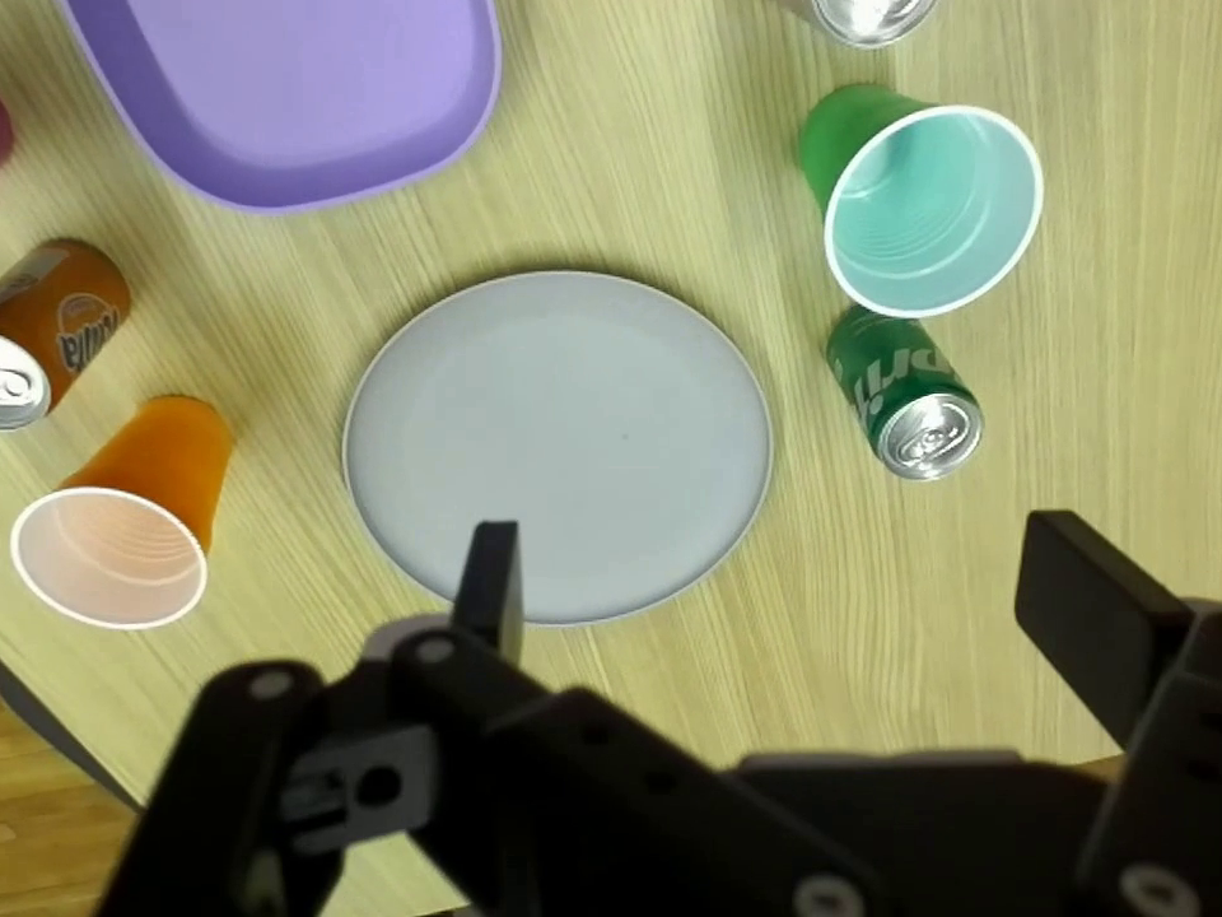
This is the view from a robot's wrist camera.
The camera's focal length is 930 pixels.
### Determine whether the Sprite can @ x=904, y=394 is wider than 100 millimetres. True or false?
False

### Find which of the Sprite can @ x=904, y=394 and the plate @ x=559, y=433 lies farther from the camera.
The plate

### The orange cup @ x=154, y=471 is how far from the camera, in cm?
47.2 centimetres

